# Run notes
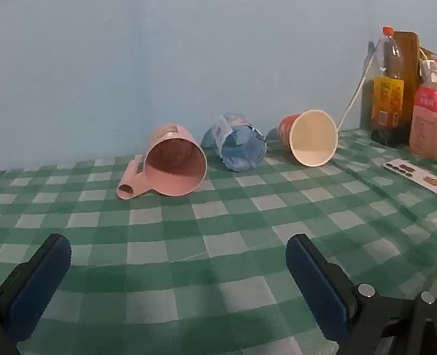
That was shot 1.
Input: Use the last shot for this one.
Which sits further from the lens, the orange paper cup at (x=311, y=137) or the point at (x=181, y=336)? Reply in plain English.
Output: It's the orange paper cup at (x=311, y=137).
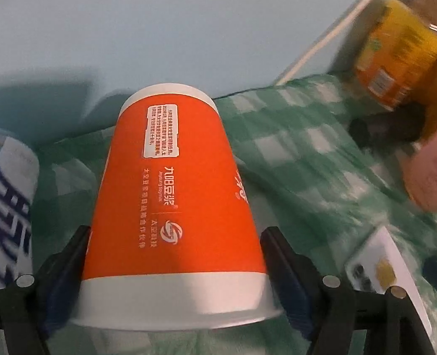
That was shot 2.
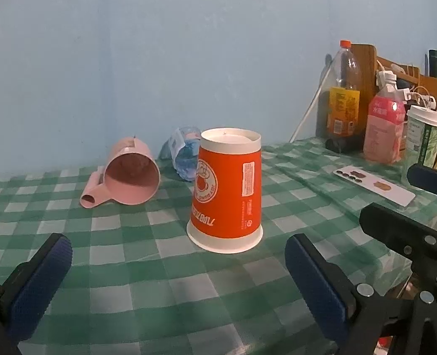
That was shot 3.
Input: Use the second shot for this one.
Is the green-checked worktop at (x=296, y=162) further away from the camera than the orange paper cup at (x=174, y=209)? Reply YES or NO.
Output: YES
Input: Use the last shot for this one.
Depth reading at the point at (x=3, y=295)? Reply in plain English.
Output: About 2.1 inches from the camera.
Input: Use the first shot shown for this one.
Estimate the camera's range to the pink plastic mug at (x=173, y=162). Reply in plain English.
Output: Roughly 14.6 inches from the viewpoint.
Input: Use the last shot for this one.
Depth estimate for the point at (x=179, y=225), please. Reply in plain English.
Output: Approximately 11.7 inches.
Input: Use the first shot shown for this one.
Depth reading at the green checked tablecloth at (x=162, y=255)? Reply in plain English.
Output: 8.5 inches, roughly.
